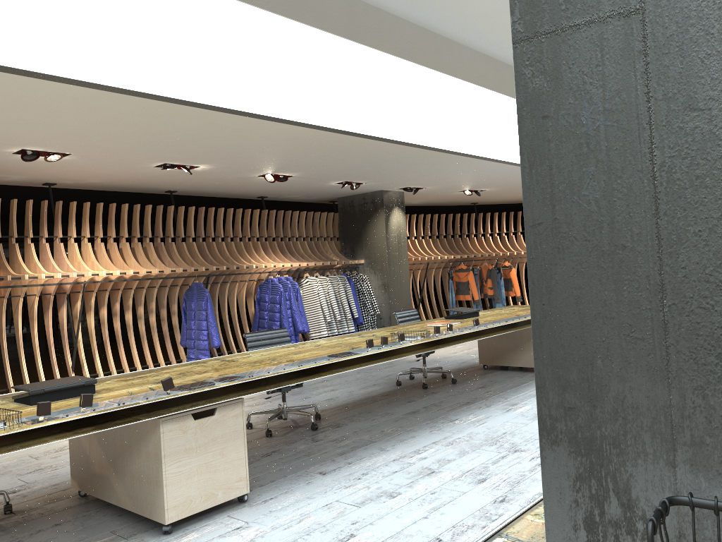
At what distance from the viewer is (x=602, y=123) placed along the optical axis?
3.07ft

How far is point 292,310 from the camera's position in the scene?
9793 millimetres

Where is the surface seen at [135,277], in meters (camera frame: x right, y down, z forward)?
(-3.13, 0.24, 8.68)

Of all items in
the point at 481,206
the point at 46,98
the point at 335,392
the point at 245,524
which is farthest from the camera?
the point at 481,206

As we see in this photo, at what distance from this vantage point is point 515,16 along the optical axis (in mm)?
1023

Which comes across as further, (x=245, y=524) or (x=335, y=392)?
(x=335, y=392)

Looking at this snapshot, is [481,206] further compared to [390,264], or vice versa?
[481,206]

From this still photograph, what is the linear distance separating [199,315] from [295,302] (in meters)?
1.64

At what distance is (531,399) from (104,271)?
5.28m

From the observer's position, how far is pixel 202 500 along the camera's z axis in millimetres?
3522

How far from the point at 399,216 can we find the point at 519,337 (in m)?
4.42

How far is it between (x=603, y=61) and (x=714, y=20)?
0.49 ft

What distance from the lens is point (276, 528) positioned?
336 centimetres

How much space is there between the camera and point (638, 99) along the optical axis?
0.90m

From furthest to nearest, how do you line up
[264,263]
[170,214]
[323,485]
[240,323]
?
[240,323] → [264,263] → [170,214] → [323,485]

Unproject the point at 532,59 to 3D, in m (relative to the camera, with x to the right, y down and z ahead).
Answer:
(0.28, -0.32, 1.01)

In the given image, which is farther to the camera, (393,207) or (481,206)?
(481,206)

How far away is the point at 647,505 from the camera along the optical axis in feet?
2.98

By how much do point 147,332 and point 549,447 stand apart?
54.4 feet

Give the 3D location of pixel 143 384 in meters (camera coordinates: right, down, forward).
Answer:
(-1.32, 0.75, 3.80)

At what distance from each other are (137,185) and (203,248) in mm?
1402

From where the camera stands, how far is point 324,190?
10814 mm

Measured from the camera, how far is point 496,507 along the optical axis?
3465mm
